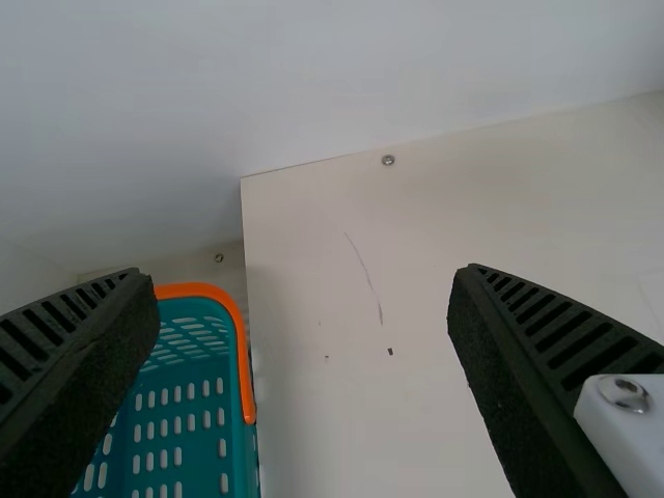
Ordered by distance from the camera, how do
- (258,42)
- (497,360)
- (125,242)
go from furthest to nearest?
(125,242)
(258,42)
(497,360)

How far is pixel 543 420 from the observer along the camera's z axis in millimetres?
67

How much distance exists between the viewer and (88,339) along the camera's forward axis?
3.30 inches

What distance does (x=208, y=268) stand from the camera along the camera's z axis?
22.21 inches

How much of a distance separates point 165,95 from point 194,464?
0.415 meters

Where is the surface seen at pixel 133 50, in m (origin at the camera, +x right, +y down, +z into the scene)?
(-0.160, -0.155, 0.323)

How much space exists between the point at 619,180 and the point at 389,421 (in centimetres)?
33.6

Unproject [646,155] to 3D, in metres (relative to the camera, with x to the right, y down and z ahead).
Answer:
(0.330, -0.092, 0.420)

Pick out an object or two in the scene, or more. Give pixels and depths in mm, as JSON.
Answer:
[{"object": "teal basket", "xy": [175, 425], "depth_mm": 509}]

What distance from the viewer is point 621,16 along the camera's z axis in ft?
1.178

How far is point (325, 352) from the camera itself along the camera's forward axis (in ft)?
1.243

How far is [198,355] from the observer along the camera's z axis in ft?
1.694

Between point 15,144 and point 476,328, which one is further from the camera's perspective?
point 15,144

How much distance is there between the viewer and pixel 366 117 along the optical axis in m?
0.425

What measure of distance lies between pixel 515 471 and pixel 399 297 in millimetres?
316

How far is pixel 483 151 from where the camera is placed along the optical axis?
1.473 ft

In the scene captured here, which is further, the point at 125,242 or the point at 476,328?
the point at 125,242

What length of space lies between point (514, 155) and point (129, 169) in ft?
1.388
